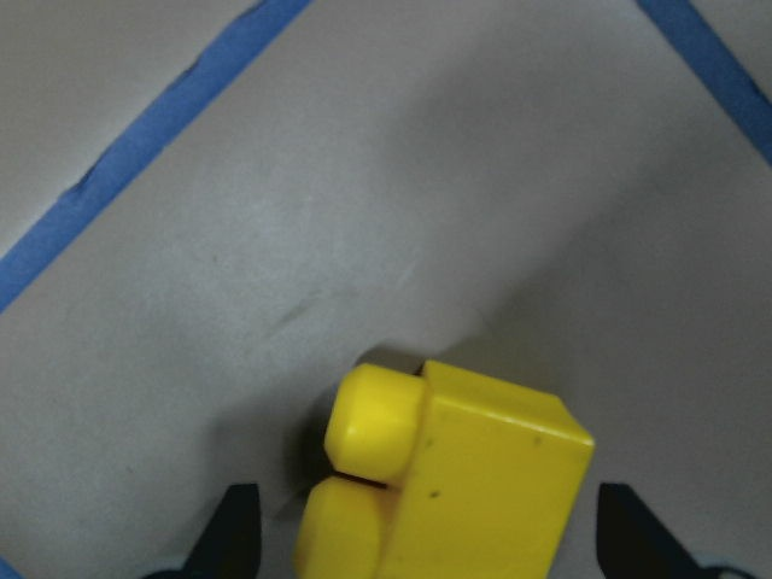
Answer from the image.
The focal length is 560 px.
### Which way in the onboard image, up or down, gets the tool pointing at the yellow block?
up

